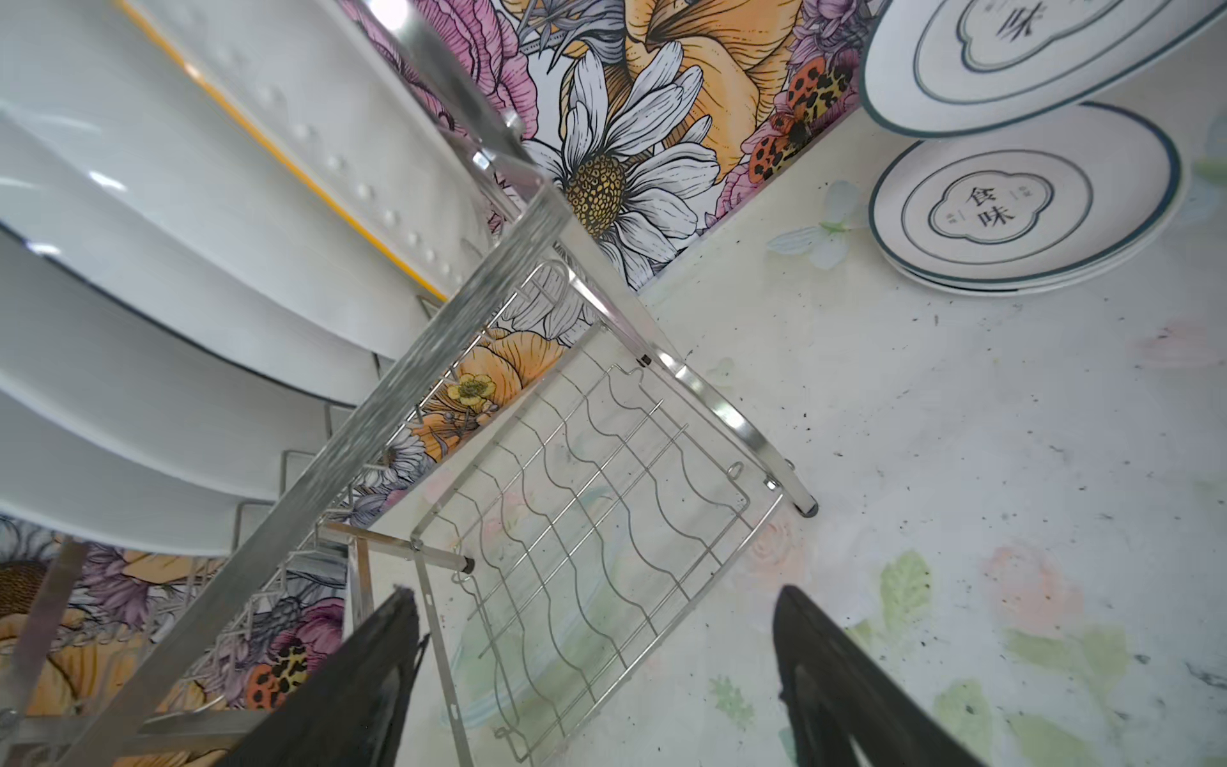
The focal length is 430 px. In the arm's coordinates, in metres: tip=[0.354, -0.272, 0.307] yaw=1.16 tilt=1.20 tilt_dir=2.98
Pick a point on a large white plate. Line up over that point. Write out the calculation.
Large white plate: at (96, 94)
Where the gripper would land: (821, 692)
Gap right in the picture ≈ -0.051 m
Gap up in the picture ≈ 0.079 m
Picture right, in the arm's axes = (cos(yaw), sin(yaw)) = (cos(1.16), sin(1.16)) = (0.399, 0.917)
Picture up, in the arm's axes = (-sin(yaw), cos(yaw)) = (-0.917, 0.399)
Move = gap right × picture right + gap up × picture up = -0.051 × (0.399, 0.917) + 0.079 × (-0.917, 0.399) = (-0.093, -0.015) m
Goal = tip + move = (0.354, -0.272) + (-0.093, -0.015) = (0.261, -0.287) m
Length of the move = √((-0.093)² + (-0.015)²) = 0.094 m
Lined up to begin with (within 0.02 m)? 0.094 ≥ 0.02, so no
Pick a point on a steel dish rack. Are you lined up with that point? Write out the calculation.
Steel dish rack: at (615, 491)
Where the gripper would land: (821, 692)
Gap right in the picture ≈ -0.148 m
Gap up in the picture ≈ 0.165 m
Picture right, in the arm's axes = (cos(yaw), sin(yaw)) = (cos(1.16), sin(1.16)) = (0.399, 0.917)
Picture up, in the arm's axes = (-sin(yaw), cos(yaw)) = (-0.917, 0.399)
Move = gap right × picture right + gap up × picture up = -0.148 × (0.399, 0.917) + 0.165 × (-0.917, 0.399) = (-0.210, -0.070) m
Goal = tip + move = (0.354, -0.272) + (-0.210, -0.070) = (0.144, -0.342) m
Length of the move = √((-0.210)² + (-0.070)²) = 0.221 m
Lined up (within 0.02 m)? 0.221 ≥ 0.02, so no
